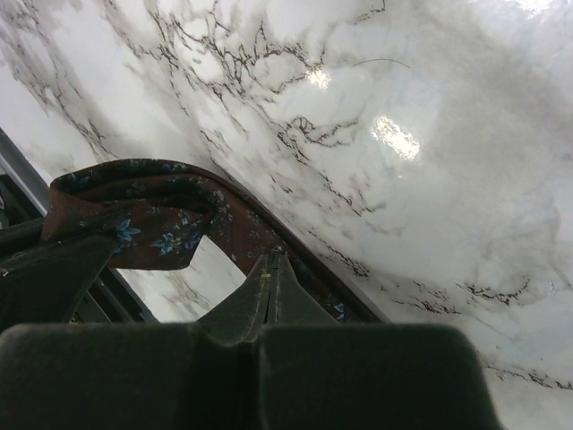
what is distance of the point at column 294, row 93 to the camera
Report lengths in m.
0.13 m
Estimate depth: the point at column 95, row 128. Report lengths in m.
0.22 m
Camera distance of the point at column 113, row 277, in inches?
12 in
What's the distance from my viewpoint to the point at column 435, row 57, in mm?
104 mm
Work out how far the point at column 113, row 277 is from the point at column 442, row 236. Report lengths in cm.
27 cm
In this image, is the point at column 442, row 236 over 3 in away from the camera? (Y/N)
Y
